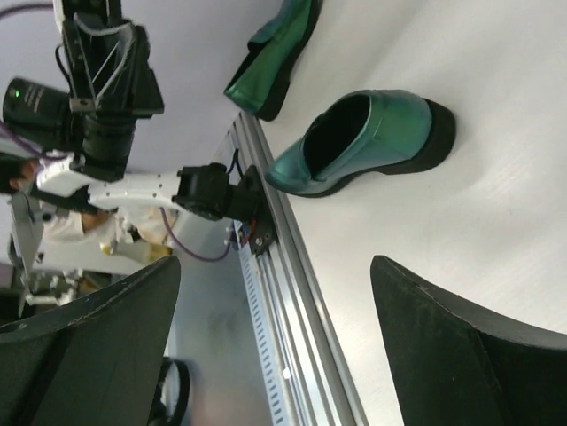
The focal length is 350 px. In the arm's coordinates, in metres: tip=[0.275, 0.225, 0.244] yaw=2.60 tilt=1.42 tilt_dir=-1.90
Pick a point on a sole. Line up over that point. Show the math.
Sole: at (439, 142)
Where the gripper would land: (510, 314)
Error right in the picture ≈ -0.014 m
Error up in the picture ≈ 0.167 m
Picture right, in the arm's axes = (cos(yaw), sin(yaw)) = (cos(2.60), sin(2.60)) = (-0.857, 0.516)
Picture up, in the arm's axes = (-sin(yaw), cos(yaw)) = (-0.516, -0.857)
Move = error right * picture right + error up * picture up = -0.014 * (-0.857, 0.516) + 0.167 * (-0.516, -0.857) = (-0.074, -0.150) m
Target = tip + move = (0.275, 0.225) + (-0.074, -0.150) = (0.201, 0.075) m
Distance to move = sqrt((-0.074)^2 + (-0.150)^2) = 0.167 m
Lined up before moving (within 0.02 m)? 0.167 >= 0.02, so no
